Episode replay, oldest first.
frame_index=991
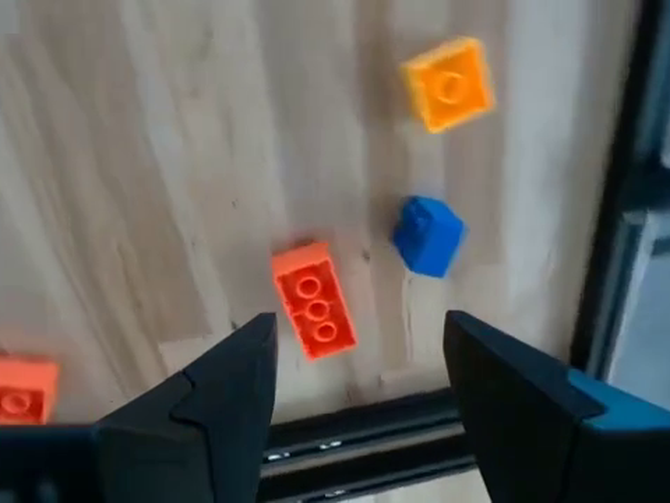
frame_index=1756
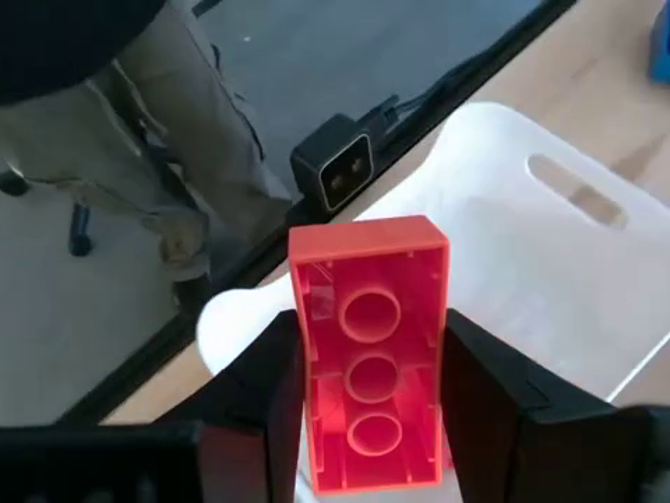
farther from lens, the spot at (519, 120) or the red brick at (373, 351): The spot at (519, 120)
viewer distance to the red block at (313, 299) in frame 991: 9.8 inches
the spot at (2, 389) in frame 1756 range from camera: 45.3 inches
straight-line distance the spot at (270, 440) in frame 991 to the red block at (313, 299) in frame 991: 5.0 inches
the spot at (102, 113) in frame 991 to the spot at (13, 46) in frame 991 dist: 1.6 inches
